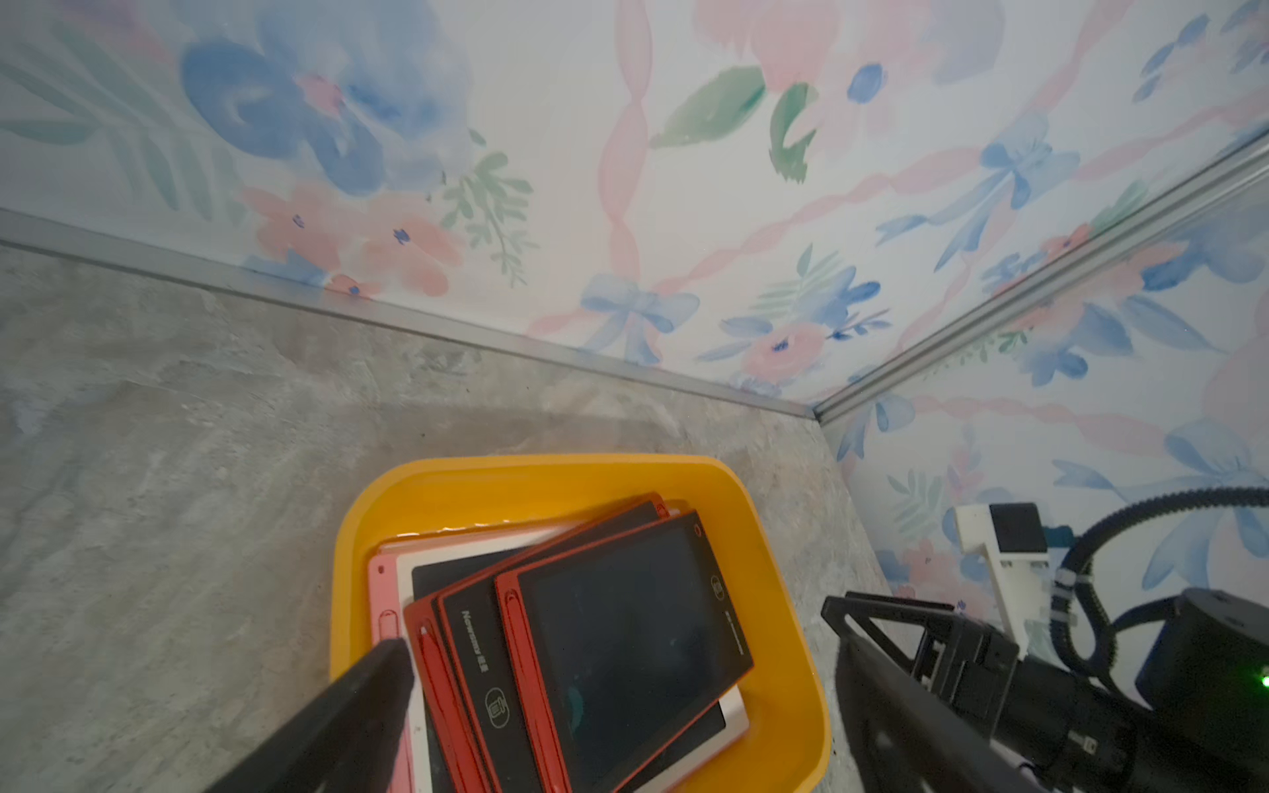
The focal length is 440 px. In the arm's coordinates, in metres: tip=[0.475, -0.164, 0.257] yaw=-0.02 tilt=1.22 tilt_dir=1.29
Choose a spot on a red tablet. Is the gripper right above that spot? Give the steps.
Red tablet: pixel (628, 648)
Where the gripper would land: (384, 732)
Error right in the image ≈ 0.154 m
Error up in the image ≈ 0.053 m
Image right, in the arm's axes = (cos(yaw), sin(yaw)) = (cos(-0.02), sin(-0.02)) = (1.000, -0.020)
Image up, in the arm's axes = (-sin(yaw), cos(yaw)) = (0.020, 1.000)
Move = error right * image right + error up * image up = 0.154 * (1.000, -0.020) + 0.053 * (0.020, 1.000) = (0.155, 0.050) m
New position = tip + move = (0.475, -0.164) + (0.155, 0.050) = (0.630, -0.114) m
Distance to move = sqrt(0.155^2 + 0.050^2) = 0.163 m
Lined up (within 0.02 m)? 0.163 >= 0.02, so no
